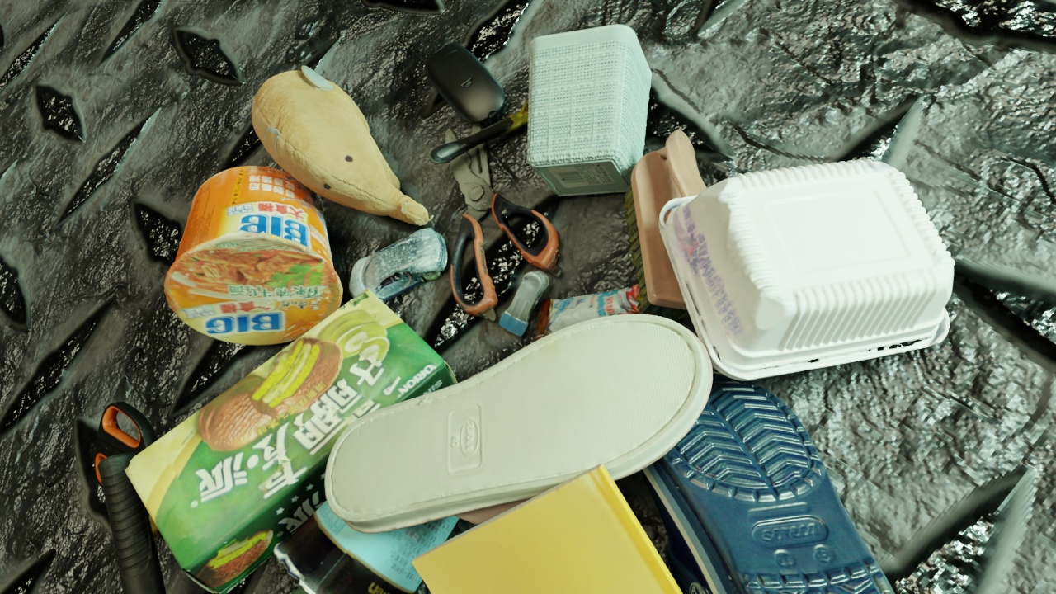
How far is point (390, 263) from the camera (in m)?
0.685
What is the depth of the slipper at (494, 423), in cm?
49.6
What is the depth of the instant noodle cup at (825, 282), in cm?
48.4
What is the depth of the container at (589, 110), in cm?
63.2
